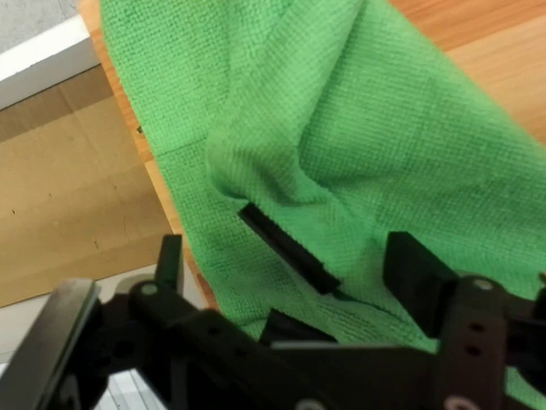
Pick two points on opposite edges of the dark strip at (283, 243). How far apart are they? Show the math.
Physical span ~ 4.6 cm
Endpoints: (245, 206), (333, 291)
Span in pixels = sqrt((333 - 245)**2 + (291 - 206)**2) = 122 px
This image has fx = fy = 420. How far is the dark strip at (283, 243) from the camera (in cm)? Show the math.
Depth = focal length * physical span / span in pixels = 420 * 4.6 / 122 = 15.8 cm
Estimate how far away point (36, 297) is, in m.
0.37
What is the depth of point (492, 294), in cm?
10.5
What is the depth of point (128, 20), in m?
0.18
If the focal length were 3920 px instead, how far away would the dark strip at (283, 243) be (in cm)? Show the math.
Depth = focal length * physical span / span in pixels = 3920 * 4.6 / 122 = 147.8 cm
